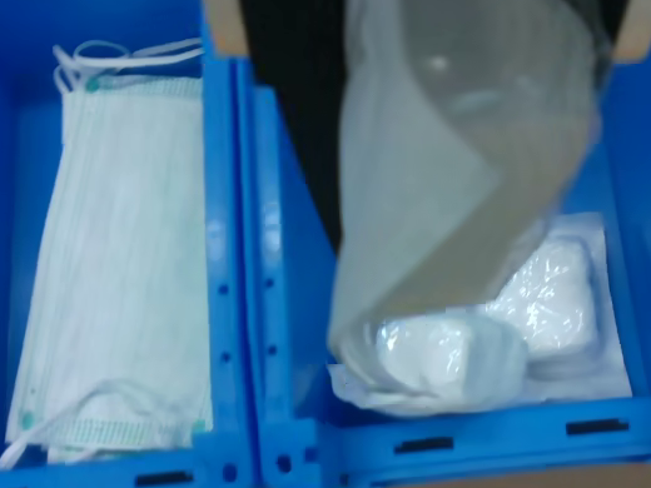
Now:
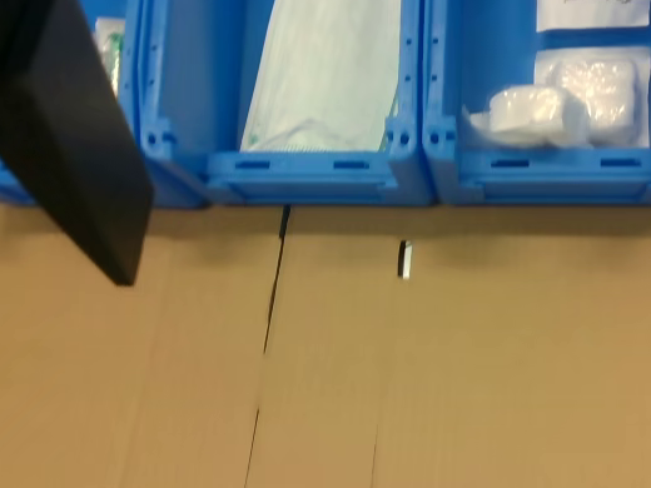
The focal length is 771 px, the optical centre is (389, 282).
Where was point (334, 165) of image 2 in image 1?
[137, 482]
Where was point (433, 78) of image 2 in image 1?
[271, 350]
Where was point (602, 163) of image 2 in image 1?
[569, 430]
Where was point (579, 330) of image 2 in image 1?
out of view
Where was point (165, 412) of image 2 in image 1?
out of view
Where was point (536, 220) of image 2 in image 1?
out of view
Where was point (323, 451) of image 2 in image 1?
out of view
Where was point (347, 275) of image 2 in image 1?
out of view
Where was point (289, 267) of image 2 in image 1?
out of view
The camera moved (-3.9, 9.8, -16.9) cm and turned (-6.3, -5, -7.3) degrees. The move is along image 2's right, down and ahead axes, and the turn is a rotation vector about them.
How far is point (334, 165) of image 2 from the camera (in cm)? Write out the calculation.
In image 1: (137, 482)
Lens distortion: small
Corrected for the turn = (137, 482) rotated by (6.3, 5, 7.3) degrees = (197, 362)
Disparity in y = 362 - 165 = 197 px
Pixels from centre = 362 - 282 = 80 px
Depth = (focal length · move down - pixels from centre · move ahead) / disparity = (771 · 9.8 - 80 · (-16.9)) / 197 = (7555.8 - (-1352)) / 197 = 8907.8 / 197 = 45.2 cm
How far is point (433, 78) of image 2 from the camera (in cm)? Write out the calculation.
In image 1: (271, 350)
Lens distortion: small
Corrected for the turn = (271, 350) rotated by (6.3, 5, 7.3) degrees = (337, 254)
Disparity in y = 254 - 78 = 176 px
Pixels from centre = 254 - 282 = -28 px
Depth = (focal length · move down - pixels from centre · move ahead) / disparity = (771 · 9.8 - (-28) · (-16.9)) / 176 = (7555.8 - 473.2) / 176 = 7082.6 / 176 = 40.2 cm
